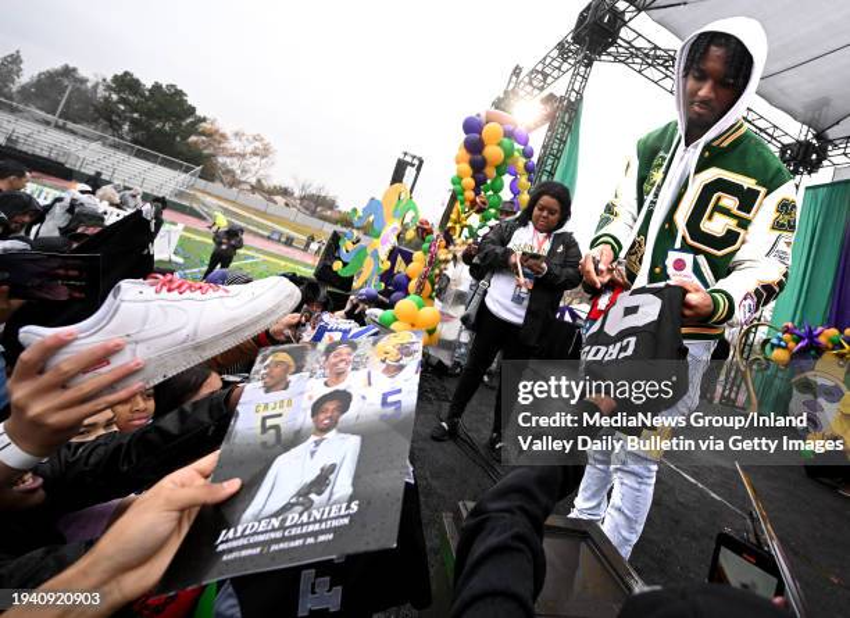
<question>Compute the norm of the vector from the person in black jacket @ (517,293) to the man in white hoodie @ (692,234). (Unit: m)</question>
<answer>approx 1.15 m</answer>
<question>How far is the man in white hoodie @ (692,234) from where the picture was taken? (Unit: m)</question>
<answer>About 1.66 m from the camera.</answer>
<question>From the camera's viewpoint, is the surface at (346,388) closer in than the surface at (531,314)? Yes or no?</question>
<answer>Yes</answer>
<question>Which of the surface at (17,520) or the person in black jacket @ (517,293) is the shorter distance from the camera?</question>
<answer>Should be the surface at (17,520).</answer>
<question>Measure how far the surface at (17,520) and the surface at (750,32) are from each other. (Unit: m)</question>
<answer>About 2.41 m apart.</answer>
